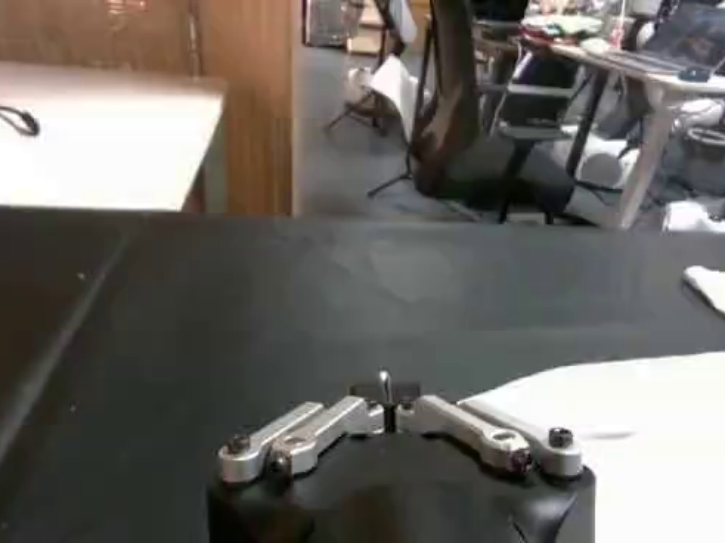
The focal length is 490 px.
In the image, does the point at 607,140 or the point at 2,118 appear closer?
the point at 2,118

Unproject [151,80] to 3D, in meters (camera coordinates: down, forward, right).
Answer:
(-0.370, 0.938, -0.409)

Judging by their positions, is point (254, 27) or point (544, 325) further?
point (254, 27)

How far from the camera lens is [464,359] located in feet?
1.145

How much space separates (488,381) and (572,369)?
0.212 ft

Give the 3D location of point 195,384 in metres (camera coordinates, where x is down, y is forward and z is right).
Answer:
(0.071, 0.306, -0.105)

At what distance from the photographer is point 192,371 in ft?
1.033

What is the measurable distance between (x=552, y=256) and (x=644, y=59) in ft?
5.419

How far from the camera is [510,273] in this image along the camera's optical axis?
0.448 m

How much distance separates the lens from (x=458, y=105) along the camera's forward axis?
4.773ft

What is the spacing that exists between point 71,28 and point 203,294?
3.107ft

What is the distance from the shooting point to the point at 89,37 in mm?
1019

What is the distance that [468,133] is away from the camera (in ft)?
4.790

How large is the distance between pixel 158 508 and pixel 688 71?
1.813 metres

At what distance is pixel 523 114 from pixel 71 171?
12.584ft

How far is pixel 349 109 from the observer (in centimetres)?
374.7

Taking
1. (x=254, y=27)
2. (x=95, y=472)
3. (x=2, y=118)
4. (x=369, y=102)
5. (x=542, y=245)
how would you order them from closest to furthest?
1. (x=95, y=472)
2. (x=542, y=245)
3. (x=2, y=118)
4. (x=254, y=27)
5. (x=369, y=102)

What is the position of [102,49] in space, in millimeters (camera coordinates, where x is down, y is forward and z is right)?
(-474, 1032, -554)

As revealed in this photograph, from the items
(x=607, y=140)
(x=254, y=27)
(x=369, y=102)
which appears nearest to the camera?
(x=254, y=27)

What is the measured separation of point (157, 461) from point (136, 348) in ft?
0.304

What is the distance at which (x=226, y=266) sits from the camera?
16.45 inches

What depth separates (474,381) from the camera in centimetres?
33.2

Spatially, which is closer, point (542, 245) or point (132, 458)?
point (132, 458)
